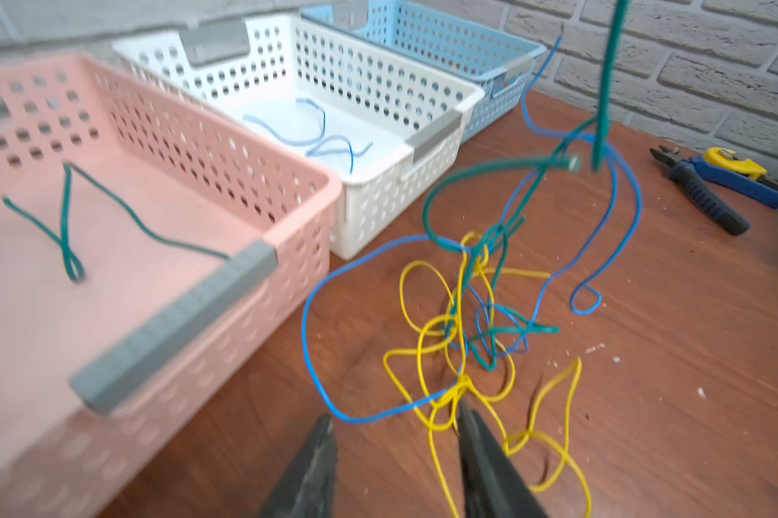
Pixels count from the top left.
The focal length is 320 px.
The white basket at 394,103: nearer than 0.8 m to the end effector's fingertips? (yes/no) Yes.
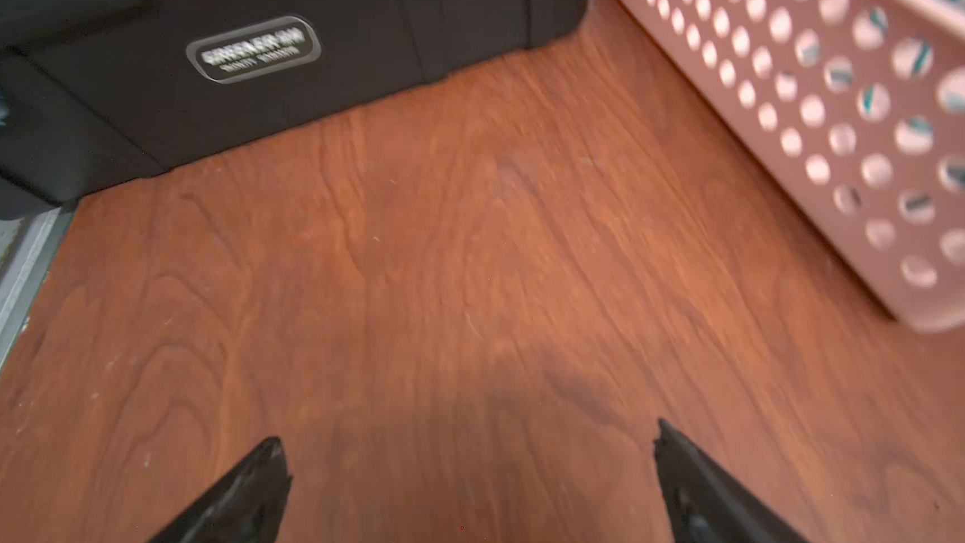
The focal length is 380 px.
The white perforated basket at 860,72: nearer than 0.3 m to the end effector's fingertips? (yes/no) Yes.
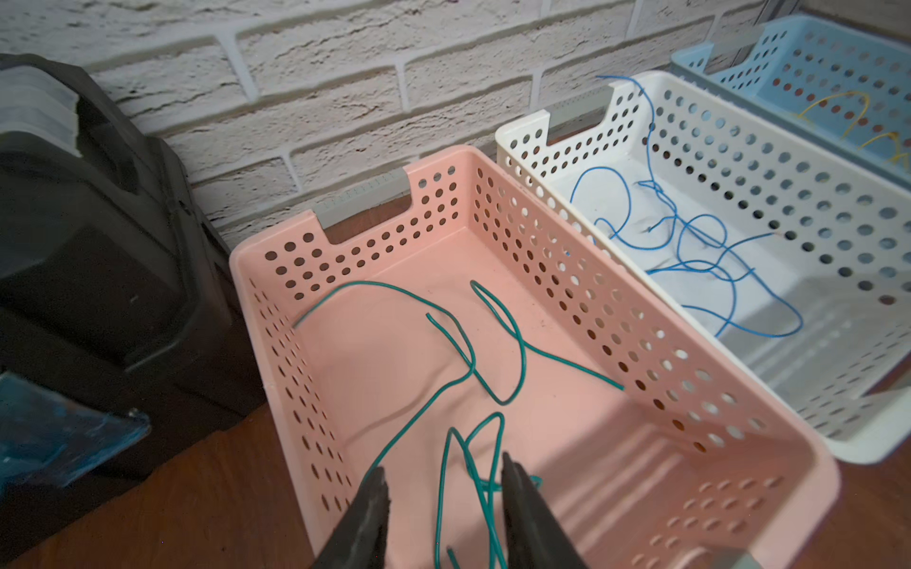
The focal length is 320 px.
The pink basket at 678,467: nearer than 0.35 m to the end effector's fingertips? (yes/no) Yes.
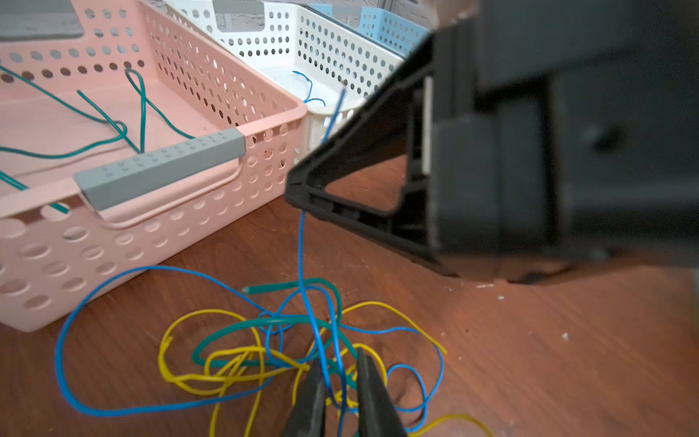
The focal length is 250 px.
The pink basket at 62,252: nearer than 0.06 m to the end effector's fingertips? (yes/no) No.
